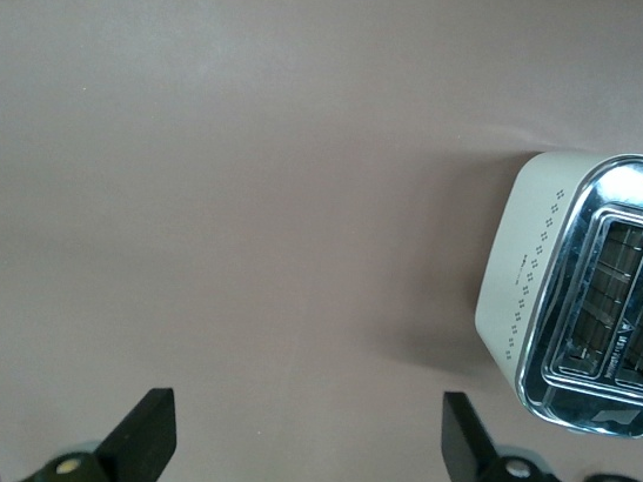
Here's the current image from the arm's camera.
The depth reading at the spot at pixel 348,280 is 0.573 meters.
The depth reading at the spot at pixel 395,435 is 0.612 meters.
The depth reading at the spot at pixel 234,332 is 0.600 meters.
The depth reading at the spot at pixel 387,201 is 0.548 meters.
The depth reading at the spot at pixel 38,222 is 0.590 meters.
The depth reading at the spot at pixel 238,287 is 0.586 meters.
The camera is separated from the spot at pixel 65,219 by 0.586 meters.
